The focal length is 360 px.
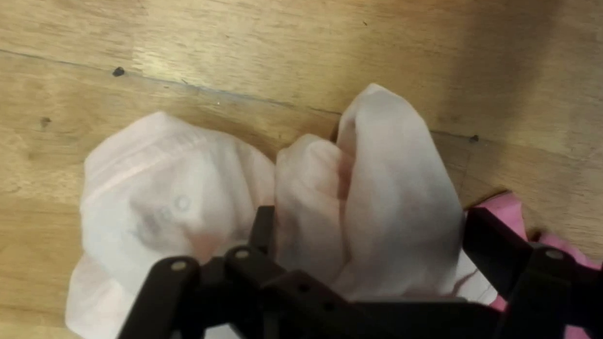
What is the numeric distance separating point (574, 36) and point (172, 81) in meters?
0.24

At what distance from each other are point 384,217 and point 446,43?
5.23 inches

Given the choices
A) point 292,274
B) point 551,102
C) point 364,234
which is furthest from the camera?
point 551,102

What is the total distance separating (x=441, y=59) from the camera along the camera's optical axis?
21.4cm

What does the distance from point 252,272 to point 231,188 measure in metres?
0.06

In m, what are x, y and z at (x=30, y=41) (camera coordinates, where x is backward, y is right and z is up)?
(-0.188, -0.142, 0.067)

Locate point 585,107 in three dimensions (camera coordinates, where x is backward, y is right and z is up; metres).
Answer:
(-0.230, 0.184, 0.040)

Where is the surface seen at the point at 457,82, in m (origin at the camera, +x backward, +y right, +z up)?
(-0.217, 0.096, 0.053)

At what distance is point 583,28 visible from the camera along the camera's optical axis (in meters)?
0.22

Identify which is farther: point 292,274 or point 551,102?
point 551,102

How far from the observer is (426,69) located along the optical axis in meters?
0.21

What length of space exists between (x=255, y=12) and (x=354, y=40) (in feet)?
0.19

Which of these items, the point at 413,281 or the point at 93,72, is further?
the point at 93,72

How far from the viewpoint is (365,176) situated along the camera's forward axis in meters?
0.14

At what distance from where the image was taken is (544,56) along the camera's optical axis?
220 millimetres

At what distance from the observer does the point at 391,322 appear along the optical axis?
0.287 ft

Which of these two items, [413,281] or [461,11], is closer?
[413,281]

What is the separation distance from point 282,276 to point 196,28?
155 mm

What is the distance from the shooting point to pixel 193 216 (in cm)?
14.5

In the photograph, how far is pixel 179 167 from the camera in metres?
0.14

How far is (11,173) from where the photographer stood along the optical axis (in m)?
0.20

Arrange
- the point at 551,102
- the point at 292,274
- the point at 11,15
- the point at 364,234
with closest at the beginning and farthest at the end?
1. the point at 292,274
2. the point at 364,234
3. the point at 11,15
4. the point at 551,102

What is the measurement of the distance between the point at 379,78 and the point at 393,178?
0.10m
